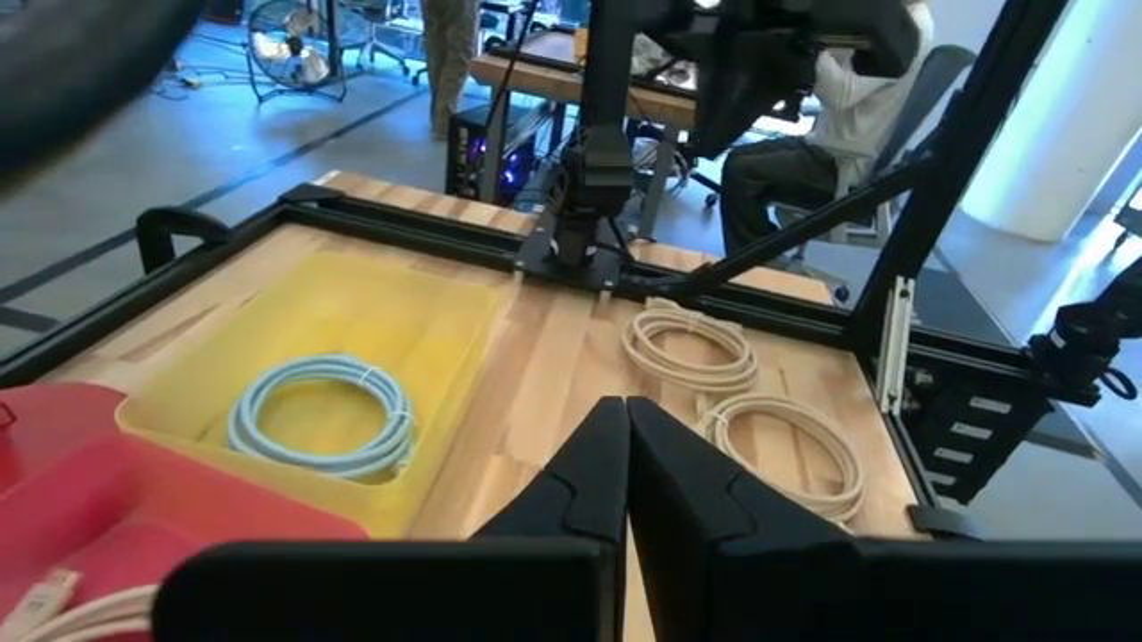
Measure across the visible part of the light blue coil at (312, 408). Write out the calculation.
Physical size ≈ 12.9 cm
Edges: (245, 391), (411, 433)
Size in the image = √((411 - 245)² + (433 - 391)²) = 171 px
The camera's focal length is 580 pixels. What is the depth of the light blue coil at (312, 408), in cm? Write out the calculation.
Depth = focal length × physical size / size in the image = 580 × 12.9 / 171 = 43.8 cm
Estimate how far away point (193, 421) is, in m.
0.425
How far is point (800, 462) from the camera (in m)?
0.520
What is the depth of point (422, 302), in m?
0.597
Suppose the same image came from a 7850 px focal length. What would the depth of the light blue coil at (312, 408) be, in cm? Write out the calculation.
Depth = focal length × physical size / size in the image = 7850 × 12.9 / 171 = 592.2 cm
